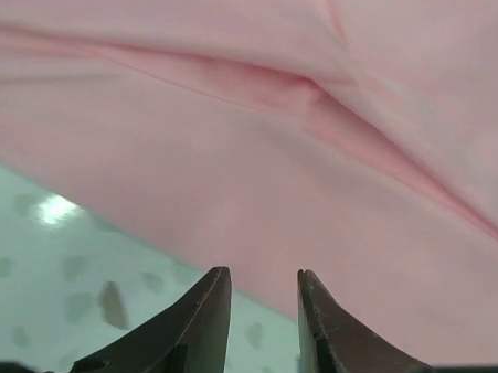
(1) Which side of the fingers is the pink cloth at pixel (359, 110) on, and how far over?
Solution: Right by 5 cm.
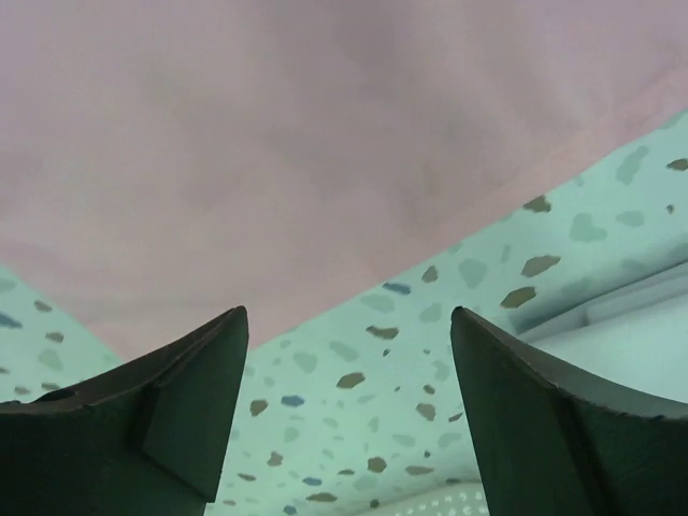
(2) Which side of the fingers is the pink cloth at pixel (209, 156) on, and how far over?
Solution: Left by 7 cm.
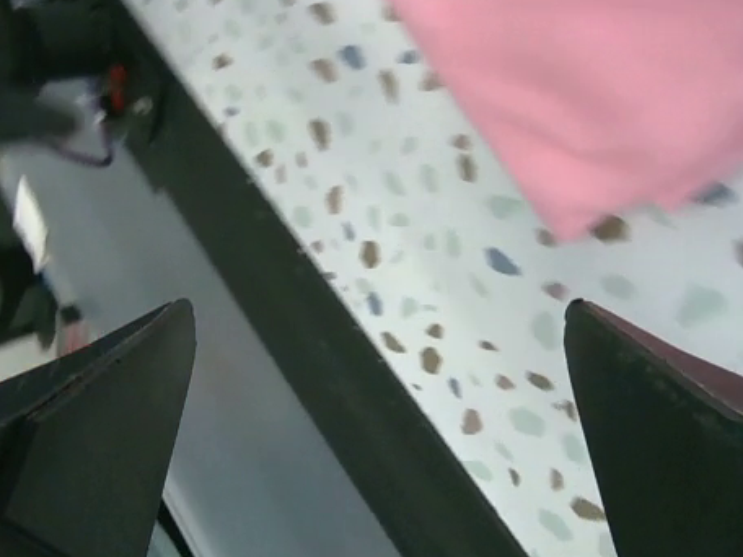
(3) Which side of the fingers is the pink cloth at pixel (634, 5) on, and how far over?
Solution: Right by 8 cm.
